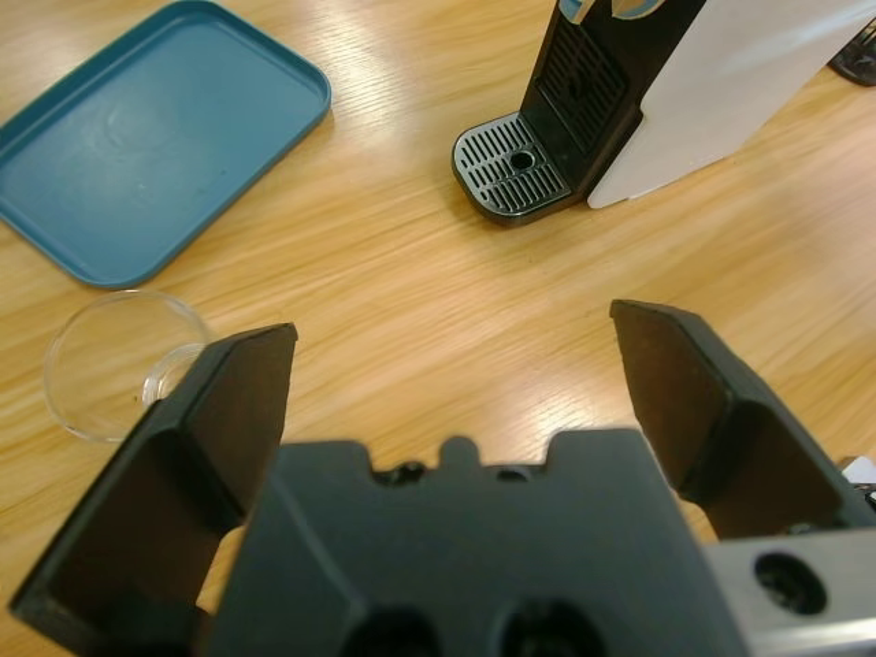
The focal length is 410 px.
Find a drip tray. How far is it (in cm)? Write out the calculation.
Pixel: (507, 171)
Endpoints: (476, 126), (536, 218)
Size in pixels = √((536 - 476)² + (218 - 126)²) = 110 px
Actual size ≈ 8.7 cm
Distance = focal length × actual size / size in pixels = 410 × 8.7 / 110 = 32.4 cm
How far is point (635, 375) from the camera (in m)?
0.104
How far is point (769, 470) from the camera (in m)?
0.068
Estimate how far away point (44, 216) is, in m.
0.276
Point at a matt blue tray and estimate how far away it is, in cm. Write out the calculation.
Pixel: (129, 156)
Endpoints: (33, 241), (261, 33)
Size in pixels = √((261 - 33)² + (241 - 33)²) = 309 px
Actual size ≈ 23.7 cm
Distance = focal length × actual size / size in pixels = 410 × 23.7 / 309 = 31.4 cm
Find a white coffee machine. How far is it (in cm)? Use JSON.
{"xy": [649, 89], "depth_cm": 22.3}
